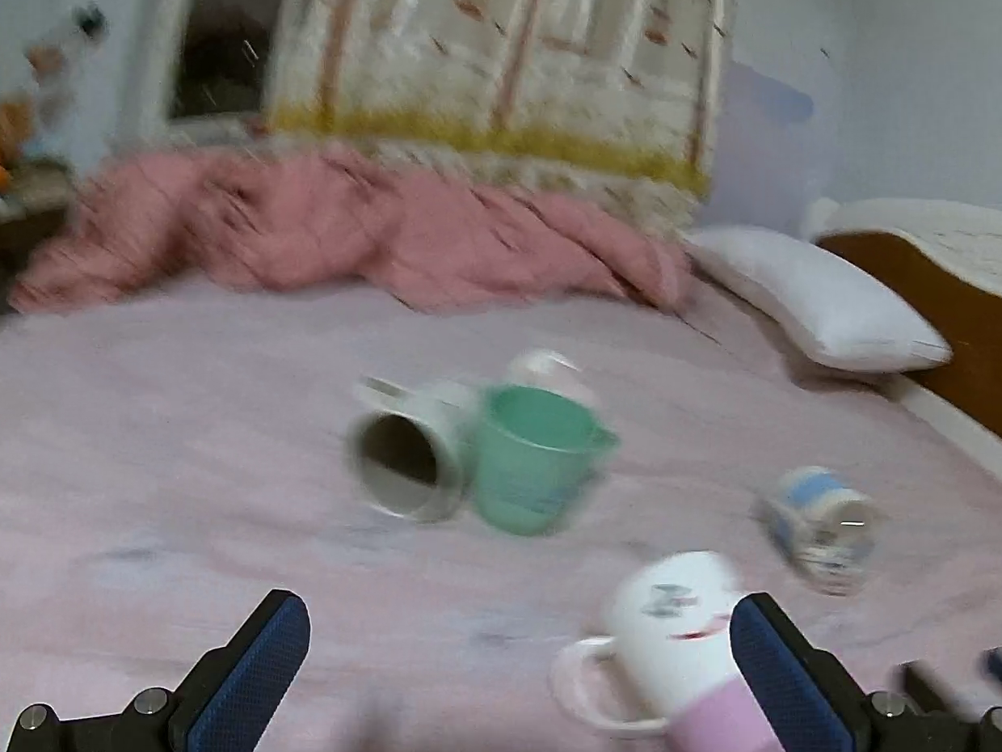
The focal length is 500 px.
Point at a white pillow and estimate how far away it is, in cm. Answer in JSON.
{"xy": [844, 319], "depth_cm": 72.9}
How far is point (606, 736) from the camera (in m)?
0.21
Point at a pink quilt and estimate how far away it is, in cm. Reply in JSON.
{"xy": [297, 221], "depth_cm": 83.5}
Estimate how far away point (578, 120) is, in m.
1.04
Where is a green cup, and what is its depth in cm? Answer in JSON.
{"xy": [526, 495], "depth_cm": 33.7}
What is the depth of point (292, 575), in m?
0.27
